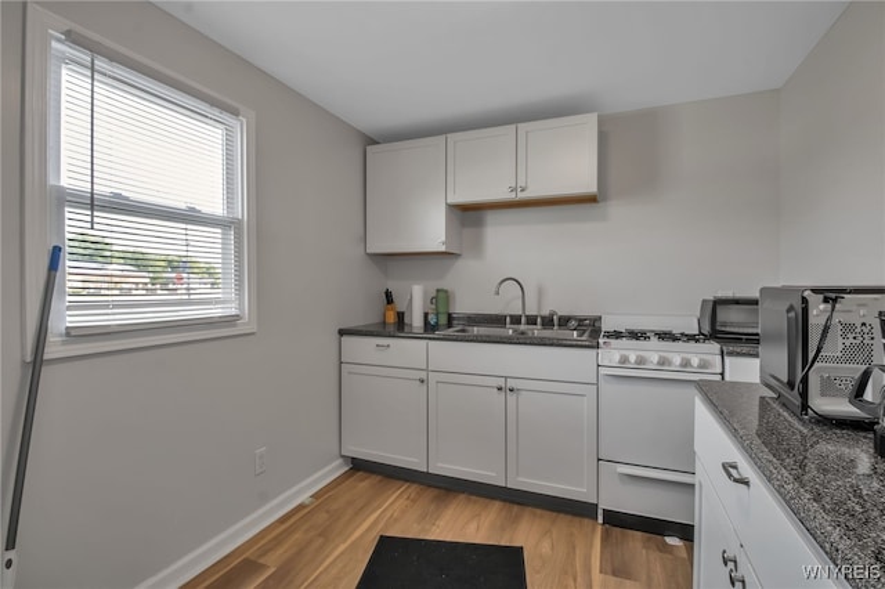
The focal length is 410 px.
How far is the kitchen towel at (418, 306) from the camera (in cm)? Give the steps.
Opposite edges: (417, 284), (417, 329)
Actual size ≈ 31.8 cm
Size in pixels = 329 − 284 = 45 px
Distance = focal length × actual size ÷ size in pixels = 410 × 31.8 ÷ 45 = 289.7 cm
